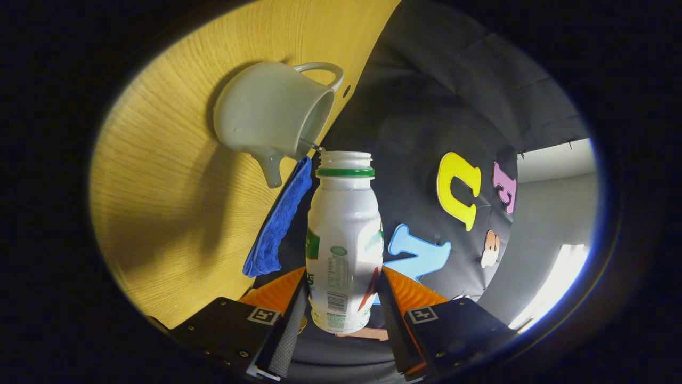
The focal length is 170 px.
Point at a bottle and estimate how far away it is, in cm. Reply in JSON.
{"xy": [344, 241], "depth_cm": 8.9}
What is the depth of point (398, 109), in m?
0.606
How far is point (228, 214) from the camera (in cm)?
15.0
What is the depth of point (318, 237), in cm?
9.4
